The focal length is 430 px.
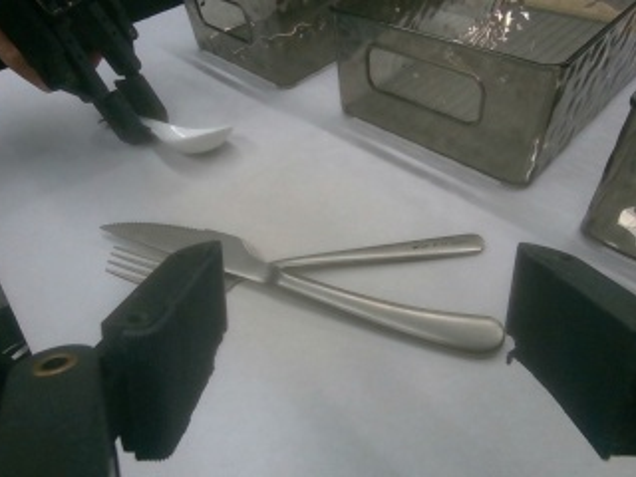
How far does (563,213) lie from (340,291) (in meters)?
0.132

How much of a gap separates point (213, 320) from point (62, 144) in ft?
1.070

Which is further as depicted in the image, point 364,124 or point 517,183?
point 364,124

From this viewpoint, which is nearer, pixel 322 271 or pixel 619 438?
pixel 619 438

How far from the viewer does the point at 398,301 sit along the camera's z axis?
0.210 m

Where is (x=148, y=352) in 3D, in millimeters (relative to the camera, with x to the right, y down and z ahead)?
(-25, 17, 65)

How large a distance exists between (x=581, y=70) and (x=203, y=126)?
256 mm

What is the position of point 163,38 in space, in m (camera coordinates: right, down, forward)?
(-0.166, -0.215, 0.467)

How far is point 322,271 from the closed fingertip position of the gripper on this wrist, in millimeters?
118

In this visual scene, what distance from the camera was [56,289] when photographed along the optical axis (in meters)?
0.243

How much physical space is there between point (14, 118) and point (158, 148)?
0.164 meters

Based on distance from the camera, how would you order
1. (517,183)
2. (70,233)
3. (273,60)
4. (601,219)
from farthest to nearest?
1. (273,60)
2. (70,233)
3. (517,183)
4. (601,219)

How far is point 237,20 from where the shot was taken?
35.7 cm

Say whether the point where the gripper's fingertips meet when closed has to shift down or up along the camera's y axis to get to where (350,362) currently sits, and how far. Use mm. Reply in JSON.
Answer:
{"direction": "down", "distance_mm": 49}

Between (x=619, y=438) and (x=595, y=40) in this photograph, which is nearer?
(x=619, y=438)

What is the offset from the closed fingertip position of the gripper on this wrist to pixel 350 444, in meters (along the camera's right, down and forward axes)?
(0.002, 0.074, 0.056)

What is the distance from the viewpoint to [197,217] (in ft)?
0.883

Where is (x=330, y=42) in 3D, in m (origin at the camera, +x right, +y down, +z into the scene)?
(0.011, -0.168, 0.369)

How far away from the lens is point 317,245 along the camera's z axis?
24.2 cm

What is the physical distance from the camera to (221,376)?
0.195 metres

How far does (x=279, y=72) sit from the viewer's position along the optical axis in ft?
1.171

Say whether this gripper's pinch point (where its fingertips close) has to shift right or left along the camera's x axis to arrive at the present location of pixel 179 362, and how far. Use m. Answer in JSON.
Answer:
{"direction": "left", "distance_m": 0.035}

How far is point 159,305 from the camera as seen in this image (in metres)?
0.072

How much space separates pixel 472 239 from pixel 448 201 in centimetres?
3.3

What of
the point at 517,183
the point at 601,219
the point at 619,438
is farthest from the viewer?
the point at 517,183

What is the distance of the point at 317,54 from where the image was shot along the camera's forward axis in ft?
1.202

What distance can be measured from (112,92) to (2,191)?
10.7cm
